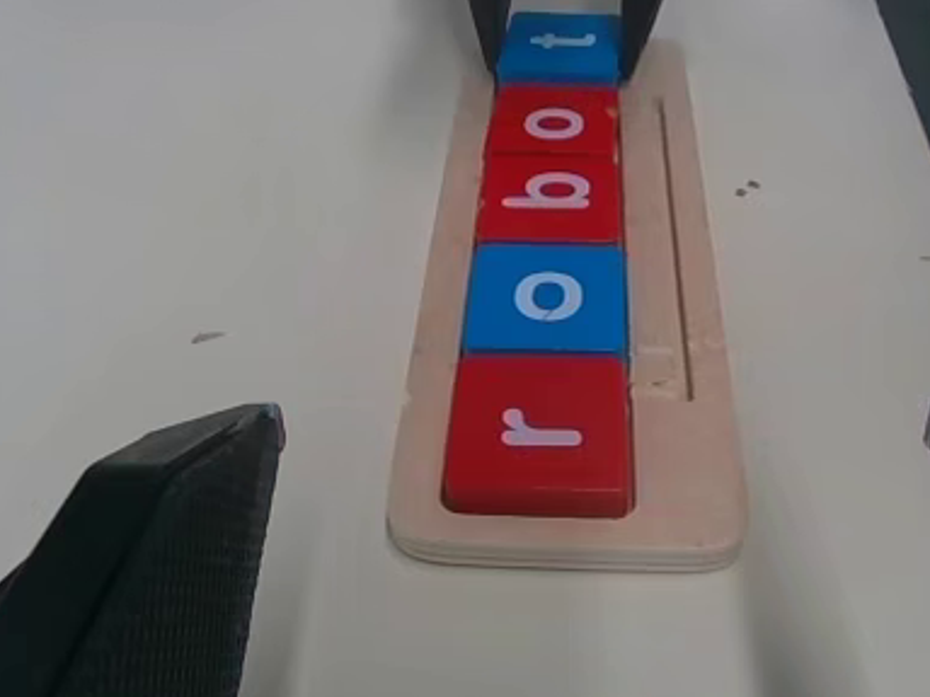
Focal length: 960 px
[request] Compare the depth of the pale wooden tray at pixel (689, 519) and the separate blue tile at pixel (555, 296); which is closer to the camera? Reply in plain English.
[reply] Comparing how far the pale wooden tray at pixel (689, 519) and the separate blue tile at pixel (555, 296) are from the camera, the nearer is the pale wooden tray.
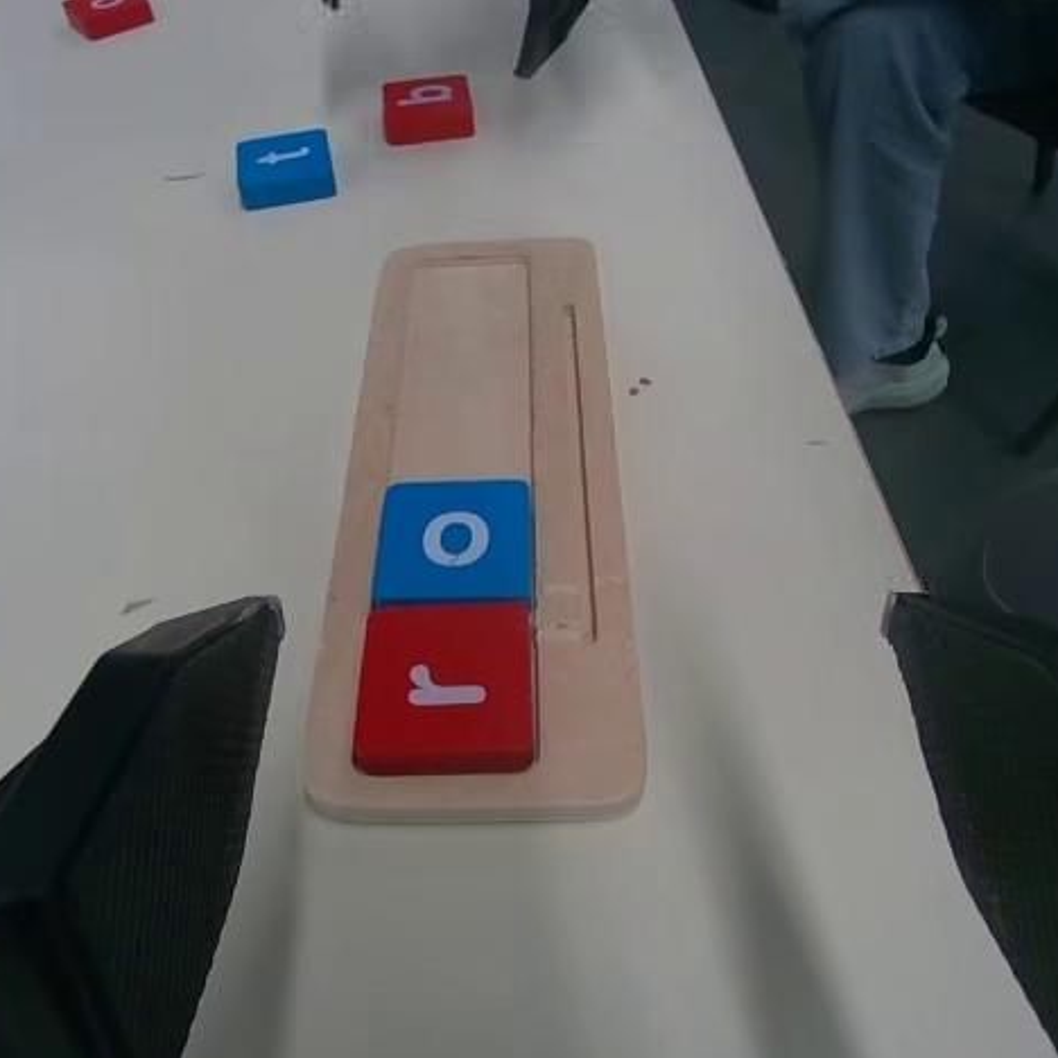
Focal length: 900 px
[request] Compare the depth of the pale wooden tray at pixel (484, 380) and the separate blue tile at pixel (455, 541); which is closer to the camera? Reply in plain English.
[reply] Comparing how far the pale wooden tray at pixel (484, 380) and the separate blue tile at pixel (455, 541) are from the camera, the nearer is the separate blue tile.
